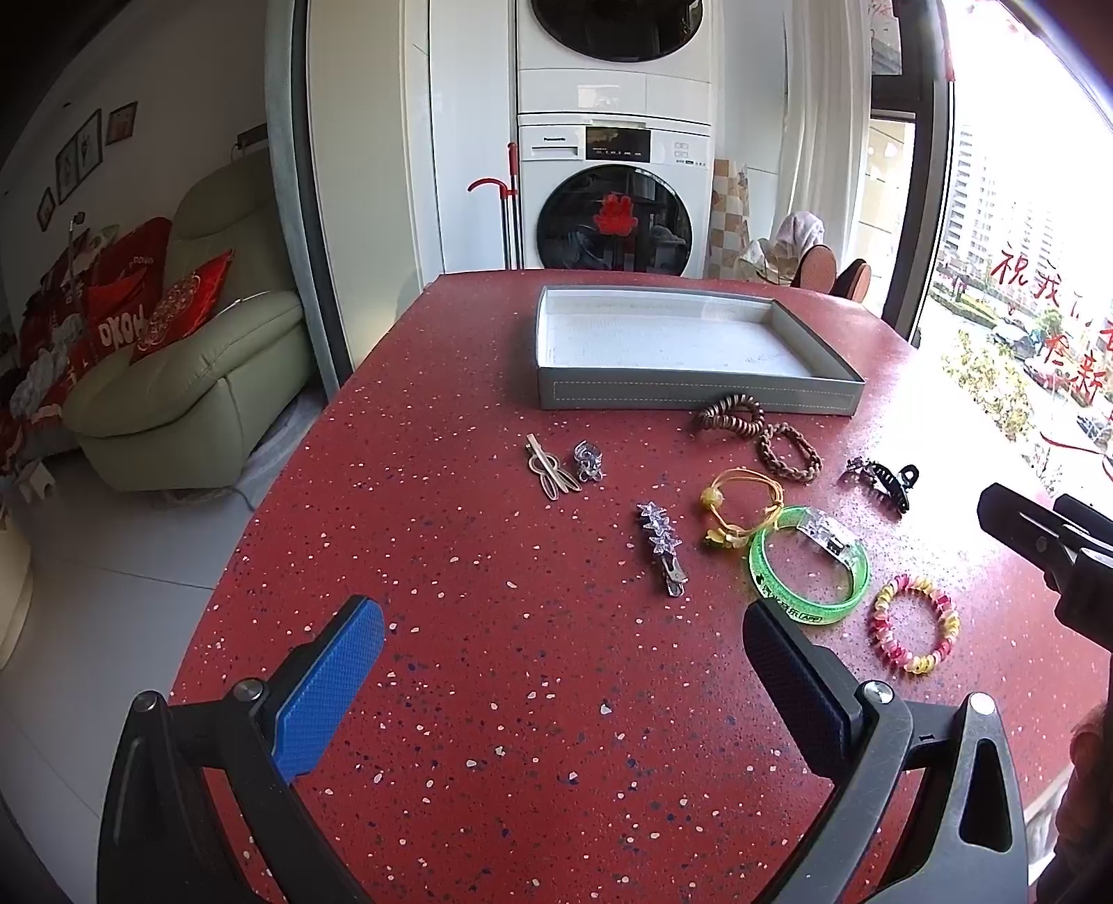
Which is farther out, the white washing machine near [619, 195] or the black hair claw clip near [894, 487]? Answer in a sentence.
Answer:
From the camera's viewpoint, the farther of the white washing machine near [619, 195] and the black hair claw clip near [894, 487] is the white washing machine.
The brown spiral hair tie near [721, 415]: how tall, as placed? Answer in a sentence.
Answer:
In this pose, the height of the brown spiral hair tie near [721, 415] is 1.8 cm.
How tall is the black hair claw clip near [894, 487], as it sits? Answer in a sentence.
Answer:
As it sits, the black hair claw clip near [894, 487] is 1.9 cm tall.
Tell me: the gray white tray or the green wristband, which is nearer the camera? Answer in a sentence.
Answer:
Comparing the gray white tray and the green wristband, the smaller distance from the camera belongs to the green wristband.
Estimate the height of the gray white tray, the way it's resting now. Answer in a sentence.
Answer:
As it sits, the gray white tray is 3.8 cm tall.
